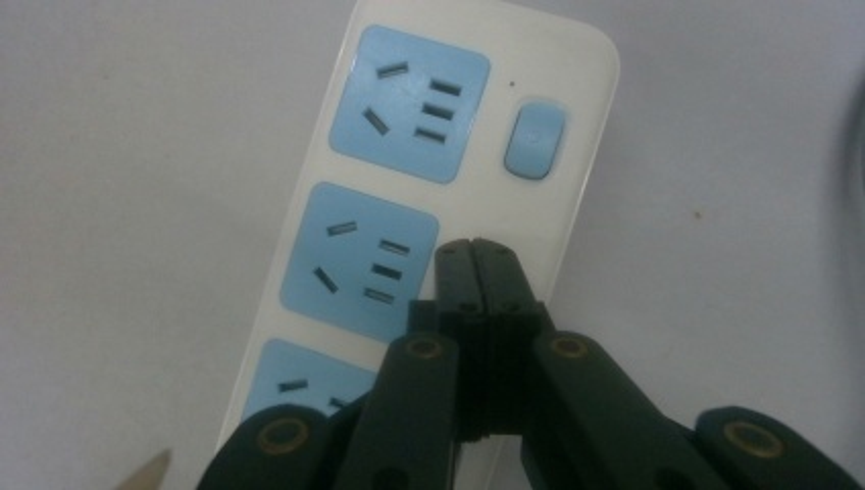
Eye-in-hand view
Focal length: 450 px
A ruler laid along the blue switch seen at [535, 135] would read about 2 centimeters.
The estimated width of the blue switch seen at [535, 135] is 1 centimeter.
